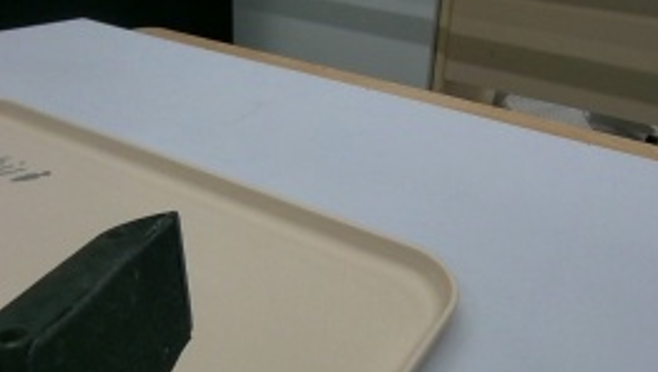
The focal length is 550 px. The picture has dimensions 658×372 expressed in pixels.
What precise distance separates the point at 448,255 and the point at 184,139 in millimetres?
209

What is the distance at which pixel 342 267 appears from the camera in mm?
256

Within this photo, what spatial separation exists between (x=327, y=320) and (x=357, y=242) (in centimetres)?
5.2

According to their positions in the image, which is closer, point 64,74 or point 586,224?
point 586,224

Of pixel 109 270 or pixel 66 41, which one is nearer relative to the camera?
pixel 109 270

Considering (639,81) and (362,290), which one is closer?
(362,290)

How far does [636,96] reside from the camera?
4.041ft

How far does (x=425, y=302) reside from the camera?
23.3cm

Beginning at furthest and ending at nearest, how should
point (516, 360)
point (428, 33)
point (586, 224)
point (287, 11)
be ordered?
point (287, 11) → point (428, 33) → point (586, 224) → point (516, 360)

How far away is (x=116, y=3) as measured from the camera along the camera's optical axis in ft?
4.23

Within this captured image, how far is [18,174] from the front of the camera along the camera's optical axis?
0.33 meters

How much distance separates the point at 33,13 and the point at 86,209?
3.367 feet

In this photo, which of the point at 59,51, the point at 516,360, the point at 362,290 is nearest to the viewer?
the point at 516,360

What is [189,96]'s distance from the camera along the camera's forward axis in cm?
46.6

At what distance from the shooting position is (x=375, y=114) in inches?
17.44

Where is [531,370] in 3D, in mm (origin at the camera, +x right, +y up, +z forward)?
(77, -71, 200)

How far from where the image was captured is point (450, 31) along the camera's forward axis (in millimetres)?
1446

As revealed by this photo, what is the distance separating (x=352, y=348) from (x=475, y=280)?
0.07m

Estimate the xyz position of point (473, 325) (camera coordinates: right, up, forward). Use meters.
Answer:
(0.061, -0.059, 0.223)

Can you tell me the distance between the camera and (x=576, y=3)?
122.7cm

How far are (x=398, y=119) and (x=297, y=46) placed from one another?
138.6 centimetres

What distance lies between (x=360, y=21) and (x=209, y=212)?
4.542 ft

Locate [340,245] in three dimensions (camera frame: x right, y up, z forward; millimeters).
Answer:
(6, -29, 269)
